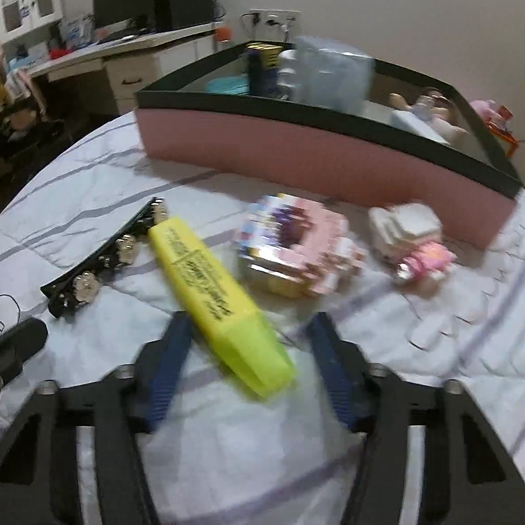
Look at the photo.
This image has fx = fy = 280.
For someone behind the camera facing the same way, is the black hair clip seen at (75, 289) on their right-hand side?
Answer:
No
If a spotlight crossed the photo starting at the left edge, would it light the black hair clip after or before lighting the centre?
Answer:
Before
